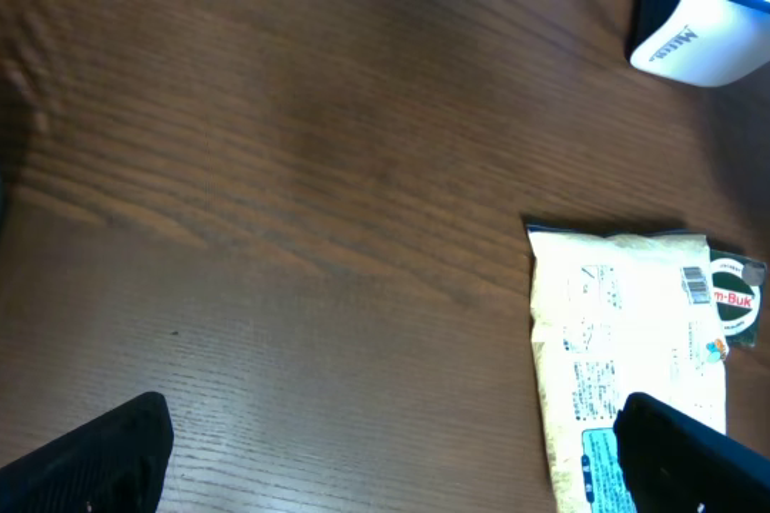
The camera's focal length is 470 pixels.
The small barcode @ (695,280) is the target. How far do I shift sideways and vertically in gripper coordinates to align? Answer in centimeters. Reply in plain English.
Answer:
The in-plane displacement from the gripper axis to the small barcode @ (695,280) amounts to 19.8 cm to the right and 7.2 cm down.
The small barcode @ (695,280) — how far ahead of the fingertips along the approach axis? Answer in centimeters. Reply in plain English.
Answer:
The axial distance from the jaws to the small barcode @ (695,280) is 19.1 cm.
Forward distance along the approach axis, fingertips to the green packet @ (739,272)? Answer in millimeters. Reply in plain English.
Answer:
Looking down the gripper's axis, the fingertips are behind the green packet @ (739,272) by 221 mm.
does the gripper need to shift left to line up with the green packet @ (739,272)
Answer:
no
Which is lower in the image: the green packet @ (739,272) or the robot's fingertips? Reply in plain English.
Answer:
The robot's fingertips are lower in the image.
